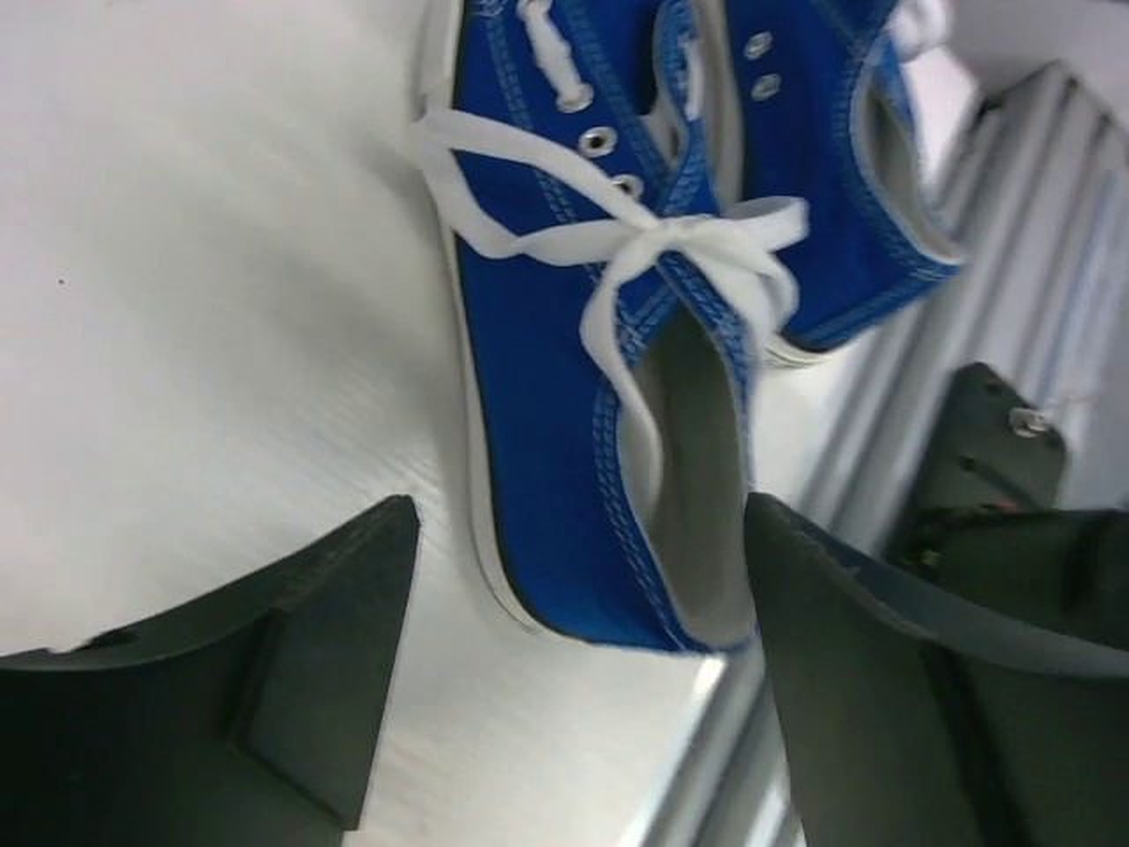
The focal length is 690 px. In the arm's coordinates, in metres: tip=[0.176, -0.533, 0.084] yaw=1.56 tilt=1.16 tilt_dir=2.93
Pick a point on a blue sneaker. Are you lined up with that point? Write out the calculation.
Blue sneaker: at (621, 304)
Where the gripper would land, going straight down: (554, 520)
Gap right in the picture ~ 0.010 m
Gap up in the picture ~ 0.049 m
Picture right, in the arm's axes = (cos(yaw), sin(yaw)) = (cos(1.56), sin(1.56)) = (0.011, 1.000)
Picture up, in the arm's axes = (-sin(yaw), cos(yaw)) = (-1.000, 0.011)
Move = gap right * picture right + gap up * picture up = 0.010 * (0.011, 1.000) + 0.049 * (-1.000, 0.011) = (-0.049, 0.011) m
New position = tip + move = (0.176, -0.533) + (-0.049, 0.011) = (0.127, -0.522) m
Distance to move = sqrt((-0.049)**2 + 0.011**2) = 0.050 m
Lined up (within 0.02 m)? 0.050 >= 0.02, so no
